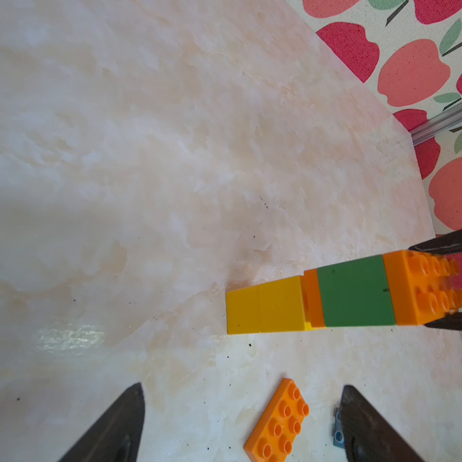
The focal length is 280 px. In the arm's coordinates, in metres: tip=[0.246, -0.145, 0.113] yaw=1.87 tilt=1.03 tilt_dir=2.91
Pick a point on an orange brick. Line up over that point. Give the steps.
Orange brick: at (267, 447)
Spot straight below the gripper: (133, 378)
Offset right in the image ≈ 0.100 m
Offset up in the image ≈ -0.048 m
Image right, in the arm's axes = (cos(yaw), sin(yaw)) = (cos(1.87), sin(1.87)) = (-0.295, 0.956)
Image up, in the arm's axes = (-sin(yaw), cos(yaw)) = (-0.956, -0.295)
Move = offset right × image right + offset up × image up = 0.100 × (-0.295, 0.956) + (-0.048) × (-0.956, -0.295) = (0.016, 0.110) m
New position = tip + move = (0.246, -0.145) + (0.016, 0.110) = (0.262, -0.035) m
Length of the move = √(0.016² + 0.110²) = 0.111 m
Lined up already (within 0.02 m)? 0.111 ≥ 0.02, so no
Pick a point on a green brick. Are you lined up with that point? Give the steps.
Green brick: at (352, 282)
Spot straight below the gripper: (133, 378)
Offset right in the image ≈ 0.067 m
Offset up in the image ≈ 0.045 m
Image right, in the arm's axes = (cos(yaw), sin(yaw)) = (cos(1.87), sin(1.87)) = (-0.295, 0.956)
Image up, in the arm's axes = (-sin(yaw), cos(yaw)) = (-0.956, -0.295)
Move = offset right × image right + offset up × image up = 0.067 × (-0.295, 0.956) + 0.045 × (-0.956, -0.295) = (-0.063, 0.051) m
New position = tip + move = (0.246, -0.145) + (-0.063, 0.051) = (0.183, -0.094) m
Length of the move = √((-0.063)² + 0.051²) = 0.081 m
Lined up (within 0.02 m)? 0.081 ≥ 0.02, so no
